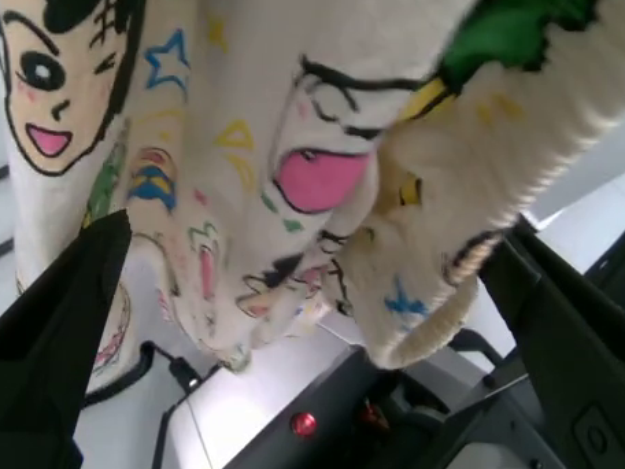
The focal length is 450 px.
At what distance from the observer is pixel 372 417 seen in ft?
1.979

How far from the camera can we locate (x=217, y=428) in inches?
20.59

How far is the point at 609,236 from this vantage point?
3.798ft

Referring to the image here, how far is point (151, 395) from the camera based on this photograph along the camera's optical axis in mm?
742

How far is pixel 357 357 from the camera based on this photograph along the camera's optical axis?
1.991 feet

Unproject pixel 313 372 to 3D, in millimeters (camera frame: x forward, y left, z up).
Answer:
(582, 0, -179)

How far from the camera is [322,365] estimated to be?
59.0 cm

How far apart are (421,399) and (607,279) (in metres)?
0.289

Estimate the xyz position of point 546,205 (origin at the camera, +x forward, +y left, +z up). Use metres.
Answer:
(0.957, -0.471, 0.060)

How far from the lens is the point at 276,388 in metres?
0.561

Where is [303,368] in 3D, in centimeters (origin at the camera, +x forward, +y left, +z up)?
(58.0, 1.3, -17.4)

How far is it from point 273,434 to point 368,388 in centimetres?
14.2

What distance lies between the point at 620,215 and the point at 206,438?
1159 millimetres

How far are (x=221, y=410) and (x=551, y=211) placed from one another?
2.513 ft

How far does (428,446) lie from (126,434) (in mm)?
544

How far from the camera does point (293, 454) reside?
1.752ft

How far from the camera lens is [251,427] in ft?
1.757
